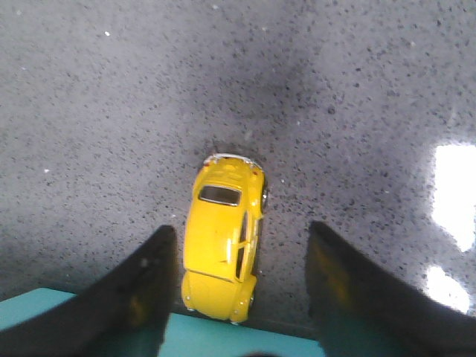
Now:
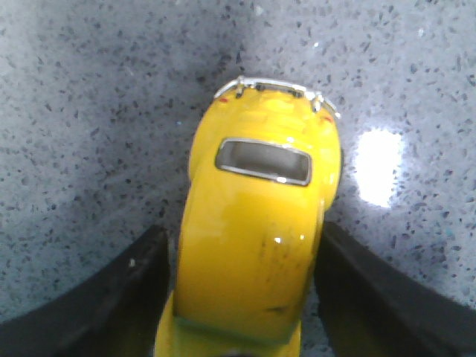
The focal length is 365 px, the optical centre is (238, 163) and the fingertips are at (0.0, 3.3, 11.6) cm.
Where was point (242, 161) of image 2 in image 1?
[210, 195]
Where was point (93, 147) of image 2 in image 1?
[149, 190]
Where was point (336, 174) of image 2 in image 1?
[259, 199]
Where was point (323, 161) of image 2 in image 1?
[250, 194]
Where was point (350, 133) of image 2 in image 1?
[271, 176]
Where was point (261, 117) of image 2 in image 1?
[221, 173]
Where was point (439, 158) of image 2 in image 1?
[316, 187]
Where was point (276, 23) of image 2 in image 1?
[229, 124]
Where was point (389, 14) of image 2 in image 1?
[282, 115]
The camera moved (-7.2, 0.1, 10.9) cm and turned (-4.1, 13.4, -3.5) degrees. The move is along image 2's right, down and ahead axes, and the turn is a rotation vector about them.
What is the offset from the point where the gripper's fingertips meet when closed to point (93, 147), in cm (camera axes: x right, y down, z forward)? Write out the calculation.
Match in image 1: (149, 190)
Lens distortion: small
With the camera's turn undone = (149, 190) rotated by (4.1, -13.4, 3.5) degrees = (51, 156)
Disparity in x = 51 − 93 = -42 px
Pixels from centre = 51 − 238 = -187 px
Depth = (focal length × move right − pixels from centre × move ahead) ÷ disparity = (365 × (-7.2) − (-187) × 10.9) ÷ (-42) = (-2628 − (-2038.3)) ÷ (-42) = -589.7 ÷ (-42) = 14.0 cm
Right of the camera = (x − centre x) × depth ÷ focal length = (93 − 238) × 14.0 ÷ 365 = -5.6 cm
Down from the camera = (y − centre y) × depth ÷ focal length = (147 − 163) × 14.0 ÷ 365 = -0.6 cm
From the fingertips = (right, down, depth) − fingertips = (-5.6, -0.6, 14.0) − (0.0, 3.3, 11.6) = (-5.6, -3.9, 2.4) cm
Would the fingertips close on that exact spot? no
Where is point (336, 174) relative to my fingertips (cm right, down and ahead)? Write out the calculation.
Match in image 1: (259, 199)
Lens distortion: small
With the camera's turn undone = (259, 199) rotated by (4.1, -13.4, 3.5) degrees = (172, 172)
Disparity in x = 172 − 336 = -164 px
Pixels from centre = 172 − 238 = -66 px
Depth = (focal length × move right − pixels from centre × move ahead) ÷ disparity = (365 × (-7.2) − (-66) × 10.9) ÷ (-164) = (-2628 − (-719.4)) ÷ (-164) = -1908.6 ÷ (-164) = 11.6 cm
Right of the camera = (x − centre x) × depth ÷ focal length = (336 − 238) × 11.6 ÷ 365 = 3.1 cm
Down from the camera = (y − centre y) × depth ÷ focal length = (174 − 163) × 11.6 ÷ 365 = 0.3 cm
From the fingertips = (right, down, depth) − fingertips = (3.1, 0.3, 11.6) − (0.0, 3.3, 11.6) = (3.1, -3.0, 0.0) cm
Would the fingertips close on that exact spot? no
